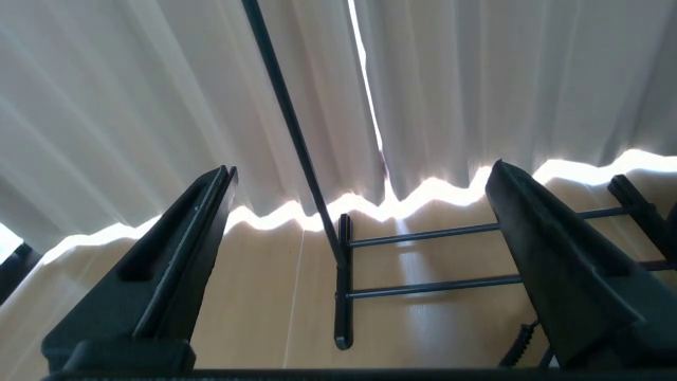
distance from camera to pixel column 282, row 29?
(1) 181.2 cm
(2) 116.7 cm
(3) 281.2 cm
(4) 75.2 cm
4
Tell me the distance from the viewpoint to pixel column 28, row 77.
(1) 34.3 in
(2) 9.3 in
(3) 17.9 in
1
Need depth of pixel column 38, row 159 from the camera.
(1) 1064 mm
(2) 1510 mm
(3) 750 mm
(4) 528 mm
1
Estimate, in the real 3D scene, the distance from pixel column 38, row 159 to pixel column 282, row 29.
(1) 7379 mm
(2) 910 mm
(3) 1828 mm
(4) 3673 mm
2
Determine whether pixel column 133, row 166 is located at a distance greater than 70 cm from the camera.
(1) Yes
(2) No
1
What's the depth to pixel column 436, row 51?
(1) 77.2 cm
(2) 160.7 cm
1
